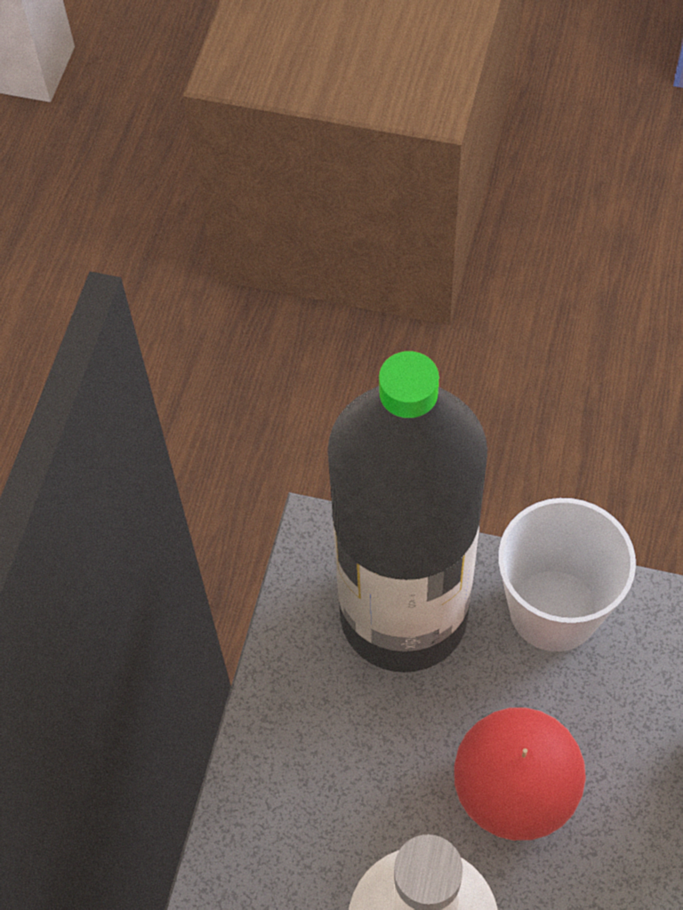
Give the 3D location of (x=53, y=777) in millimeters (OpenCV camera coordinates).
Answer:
(-186, 209, 990)

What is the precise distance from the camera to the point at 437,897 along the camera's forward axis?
2.167ft

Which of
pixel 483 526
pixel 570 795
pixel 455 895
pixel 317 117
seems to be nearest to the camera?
pixel 455 895

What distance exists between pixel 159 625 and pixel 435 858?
1.826 ft

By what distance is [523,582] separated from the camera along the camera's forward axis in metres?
1.049

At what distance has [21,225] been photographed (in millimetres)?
2232

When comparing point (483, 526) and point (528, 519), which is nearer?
point (528, 519)

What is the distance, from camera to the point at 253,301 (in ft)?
7.079

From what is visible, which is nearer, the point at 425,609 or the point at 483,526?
the point at 425,609

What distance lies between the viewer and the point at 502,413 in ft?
6.762

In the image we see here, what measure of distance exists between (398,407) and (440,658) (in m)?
0.299

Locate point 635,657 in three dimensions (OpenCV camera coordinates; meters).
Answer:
(0.197, 0.136, 1.027)

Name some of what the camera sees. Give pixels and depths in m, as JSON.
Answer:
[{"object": "cup", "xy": [564, 571], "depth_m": 1.052}]

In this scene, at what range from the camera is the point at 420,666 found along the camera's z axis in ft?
3.342

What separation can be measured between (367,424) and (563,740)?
0.854 ft

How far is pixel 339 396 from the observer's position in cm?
208.0

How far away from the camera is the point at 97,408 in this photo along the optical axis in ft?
3.022

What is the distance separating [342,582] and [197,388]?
1.169m
